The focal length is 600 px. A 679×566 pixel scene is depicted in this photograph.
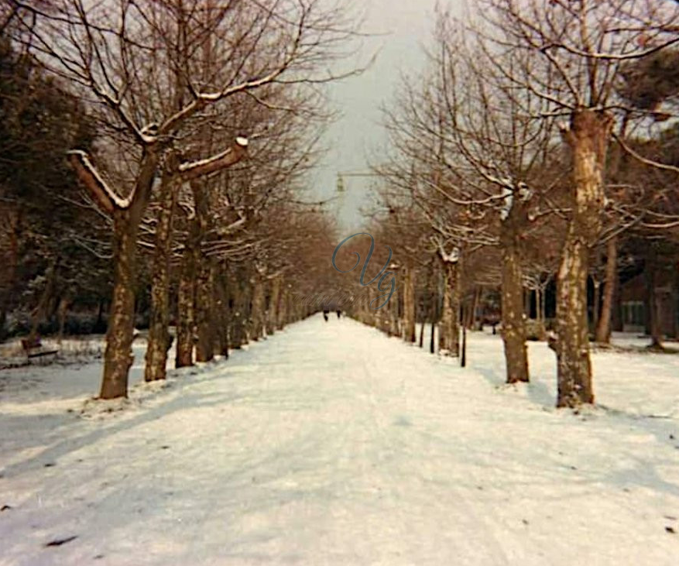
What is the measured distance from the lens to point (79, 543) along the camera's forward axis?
3.93 m

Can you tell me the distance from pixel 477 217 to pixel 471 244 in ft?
10.4

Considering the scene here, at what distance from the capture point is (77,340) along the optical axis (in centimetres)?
2949

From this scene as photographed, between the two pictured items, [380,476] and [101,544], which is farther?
[380,476]

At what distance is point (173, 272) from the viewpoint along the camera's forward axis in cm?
2927

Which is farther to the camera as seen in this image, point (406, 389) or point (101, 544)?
point (406, 389)

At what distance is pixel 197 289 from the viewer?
55.2ft

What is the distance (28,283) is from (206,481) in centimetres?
2630

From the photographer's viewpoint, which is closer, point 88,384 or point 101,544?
point 101,544

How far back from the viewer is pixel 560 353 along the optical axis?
9.59 m

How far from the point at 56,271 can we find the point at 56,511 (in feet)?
74.7

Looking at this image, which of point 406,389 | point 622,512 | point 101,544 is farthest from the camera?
point 406,389

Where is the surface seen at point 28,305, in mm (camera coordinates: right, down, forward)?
(-16016, 1148, 31210)

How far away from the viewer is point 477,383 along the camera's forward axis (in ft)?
44.4

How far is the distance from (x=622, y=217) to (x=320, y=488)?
12320mm

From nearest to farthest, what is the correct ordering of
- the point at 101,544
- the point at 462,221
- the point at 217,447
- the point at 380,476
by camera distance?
1. the point at 101,544
2. the point at 380,476
3. the point at 217,447
4. the point at 462,221

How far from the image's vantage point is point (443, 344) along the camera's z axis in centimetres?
2184

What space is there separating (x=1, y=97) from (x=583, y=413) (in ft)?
45.6

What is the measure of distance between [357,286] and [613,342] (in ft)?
116

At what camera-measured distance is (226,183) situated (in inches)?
699

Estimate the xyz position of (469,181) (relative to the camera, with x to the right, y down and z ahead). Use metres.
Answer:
(3.03, -2.37, 13.96)

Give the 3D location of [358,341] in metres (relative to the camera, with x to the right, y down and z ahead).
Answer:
(0.98, 3.04, 31.61)

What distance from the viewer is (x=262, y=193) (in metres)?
19.7
